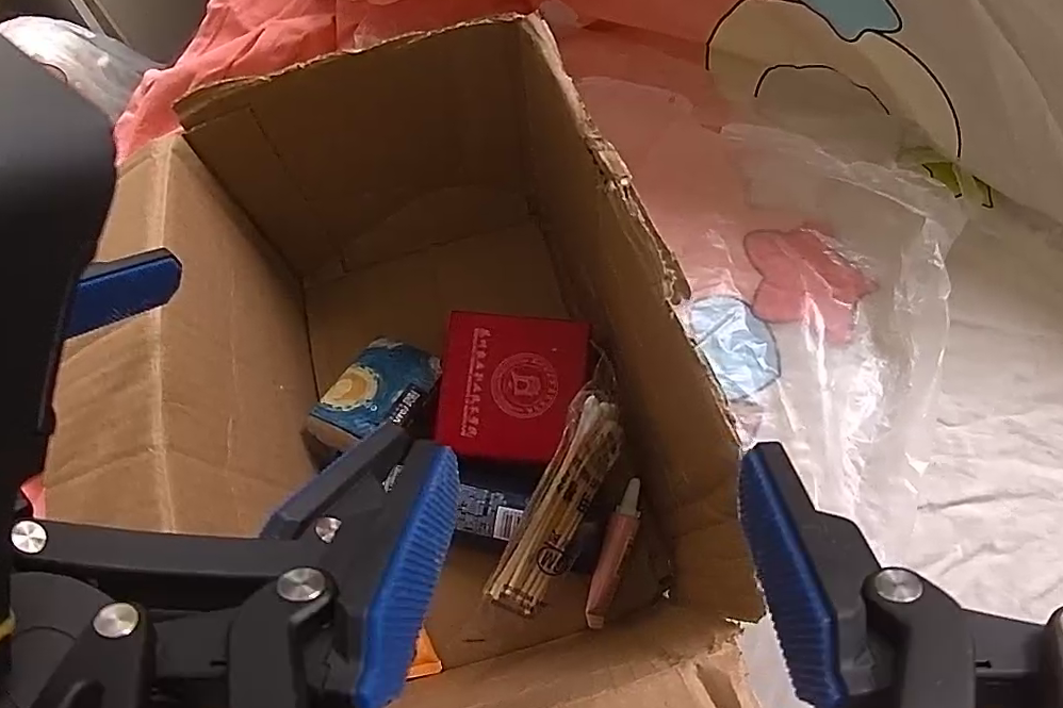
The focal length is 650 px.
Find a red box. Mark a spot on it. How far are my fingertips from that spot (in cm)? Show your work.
Where the fingertips would meet: pixel (600, 472), depth ≈ 12.9 cm
Red box: pixel (513, 374), depth ≈ 30.2 cm
Forward = object depth − fingertip depth = 30.2 − 12.9 = 17.3 cm
Right of the fingertips ≈ -3.9 cm
Down from the fingertips ≈ 0.2 cm
Distance = √(forward² + right² + down²) = √(17.3² + (-3.9)² + 0.2²) = 17.7 cm
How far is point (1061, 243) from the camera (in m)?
0.372
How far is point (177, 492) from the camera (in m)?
0.171
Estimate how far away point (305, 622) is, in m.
0.070
